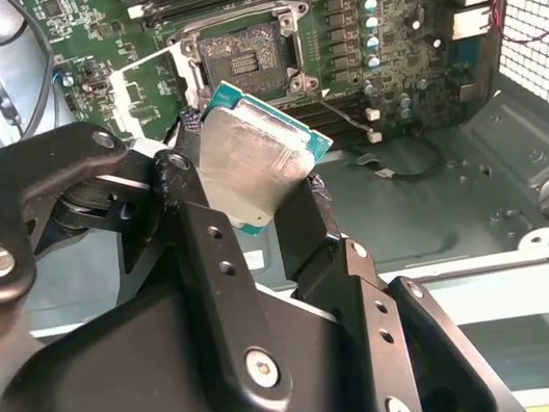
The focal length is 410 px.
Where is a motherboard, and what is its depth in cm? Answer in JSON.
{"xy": [336, 31], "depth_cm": 28.8}
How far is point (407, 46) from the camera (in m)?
0.298
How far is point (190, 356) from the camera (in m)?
0.066
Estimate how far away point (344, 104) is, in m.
0.323
